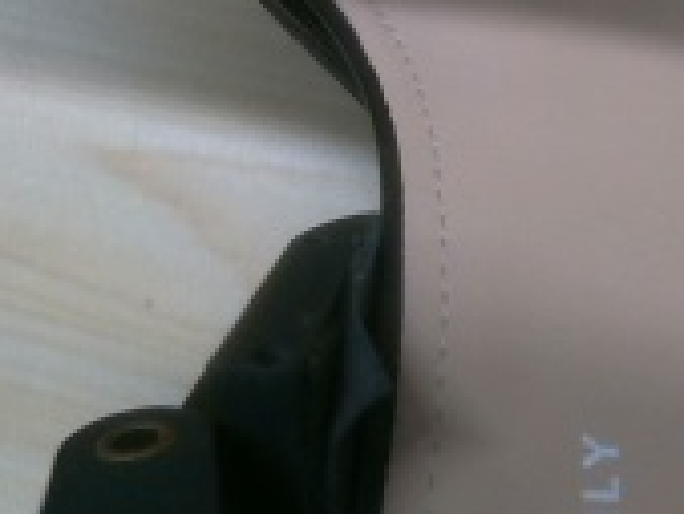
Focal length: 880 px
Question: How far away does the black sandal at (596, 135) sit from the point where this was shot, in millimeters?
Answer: Roughly 84 mm.

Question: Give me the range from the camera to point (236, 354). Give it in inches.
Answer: Roughly 2.9 in.

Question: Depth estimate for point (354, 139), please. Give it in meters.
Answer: Roughly 0.156 m.

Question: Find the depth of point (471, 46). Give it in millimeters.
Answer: Roughly 87 mm.

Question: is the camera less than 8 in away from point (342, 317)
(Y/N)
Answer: Y.

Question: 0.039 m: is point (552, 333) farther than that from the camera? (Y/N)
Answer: Y.

